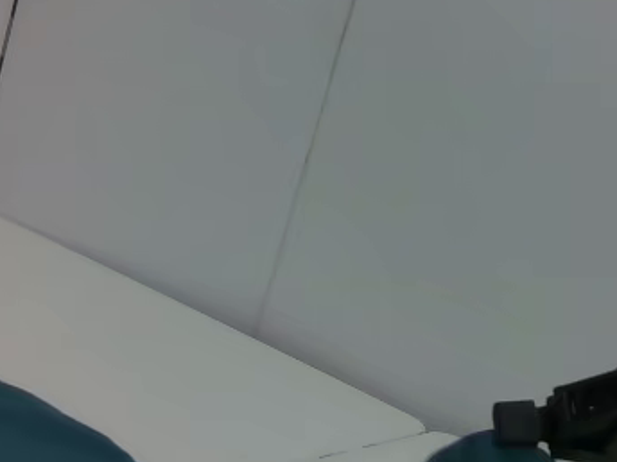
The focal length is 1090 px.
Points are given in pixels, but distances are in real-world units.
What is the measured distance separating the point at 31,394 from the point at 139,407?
0.279ft

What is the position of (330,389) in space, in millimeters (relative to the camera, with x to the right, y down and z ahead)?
(19, 132, 900)

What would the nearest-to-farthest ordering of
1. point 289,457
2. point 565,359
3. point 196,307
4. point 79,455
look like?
point 79,455 → point 289,457 → point 565,359 → point 196,307

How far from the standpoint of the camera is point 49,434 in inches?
23.88

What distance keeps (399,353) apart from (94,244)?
35.2cm

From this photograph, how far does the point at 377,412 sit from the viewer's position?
34.55 inches

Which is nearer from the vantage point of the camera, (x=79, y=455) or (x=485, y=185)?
(x=79, y=455)

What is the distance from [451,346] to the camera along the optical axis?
0.899m

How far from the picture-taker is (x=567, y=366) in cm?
84.9

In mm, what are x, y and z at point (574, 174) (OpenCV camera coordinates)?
(206, -44, 853)

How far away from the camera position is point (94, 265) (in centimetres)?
106.5

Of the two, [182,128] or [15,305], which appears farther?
[182,128]

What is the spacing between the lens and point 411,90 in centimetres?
92.8

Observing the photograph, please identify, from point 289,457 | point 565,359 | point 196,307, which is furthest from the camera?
point 196,307

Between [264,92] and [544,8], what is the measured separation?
0.265 m

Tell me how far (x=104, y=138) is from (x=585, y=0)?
0.487 metres

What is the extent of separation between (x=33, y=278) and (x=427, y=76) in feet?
1.254

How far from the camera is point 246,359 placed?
912 mm

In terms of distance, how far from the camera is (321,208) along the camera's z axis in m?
0.967

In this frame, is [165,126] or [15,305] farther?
[165,126]

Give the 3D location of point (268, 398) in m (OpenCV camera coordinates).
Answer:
(-0.030, 0.127, 0.818)

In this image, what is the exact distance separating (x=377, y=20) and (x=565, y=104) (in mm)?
185

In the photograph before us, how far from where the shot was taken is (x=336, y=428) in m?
0.800
